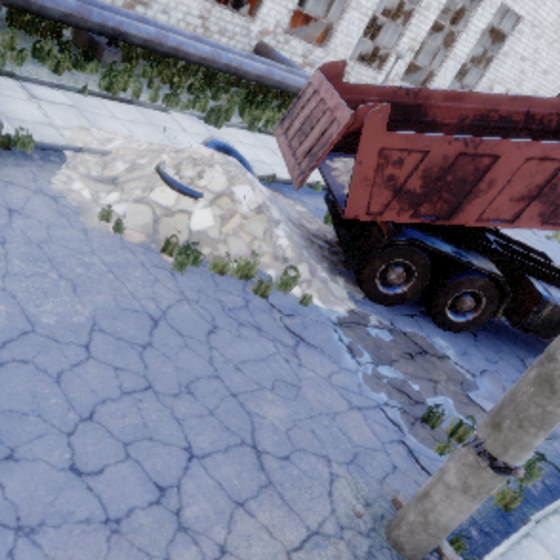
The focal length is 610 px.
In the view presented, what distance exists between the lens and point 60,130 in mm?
11317

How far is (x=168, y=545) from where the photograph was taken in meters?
4.98

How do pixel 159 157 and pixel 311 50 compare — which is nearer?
pixel 159 157

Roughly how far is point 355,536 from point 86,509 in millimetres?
2858

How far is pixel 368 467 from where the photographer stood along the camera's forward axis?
7331 millimetres

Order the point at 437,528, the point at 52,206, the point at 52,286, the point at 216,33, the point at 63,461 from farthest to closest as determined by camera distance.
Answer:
1. the point at 216,33
2. the point at 52,206
3. the point at 52,286
4. the point at 437,528
5. the point at 63,461

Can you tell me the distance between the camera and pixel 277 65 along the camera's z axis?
2159cm

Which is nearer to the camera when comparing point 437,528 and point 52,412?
point 52,412

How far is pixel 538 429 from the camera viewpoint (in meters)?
5.43

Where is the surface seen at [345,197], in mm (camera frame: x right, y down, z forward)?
(1070, -1394, 10966)

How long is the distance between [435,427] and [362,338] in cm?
194

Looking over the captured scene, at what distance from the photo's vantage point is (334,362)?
9055mm

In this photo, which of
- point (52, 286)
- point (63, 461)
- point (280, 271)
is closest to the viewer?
point (63, 461)

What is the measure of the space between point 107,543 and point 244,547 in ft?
4.30

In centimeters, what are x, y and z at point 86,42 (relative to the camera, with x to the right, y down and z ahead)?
(-519, -620, 1623)

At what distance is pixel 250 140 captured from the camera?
1708 cm

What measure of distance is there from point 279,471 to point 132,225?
4739 mm

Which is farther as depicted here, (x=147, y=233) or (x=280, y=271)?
(x=280, y=271)

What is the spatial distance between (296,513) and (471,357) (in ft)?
21.9

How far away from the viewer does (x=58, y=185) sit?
932 cm

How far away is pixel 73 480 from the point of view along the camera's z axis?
16.5 feet

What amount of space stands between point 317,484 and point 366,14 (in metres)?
25.4

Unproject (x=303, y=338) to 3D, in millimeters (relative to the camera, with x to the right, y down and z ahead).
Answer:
(307, 897, 9141)
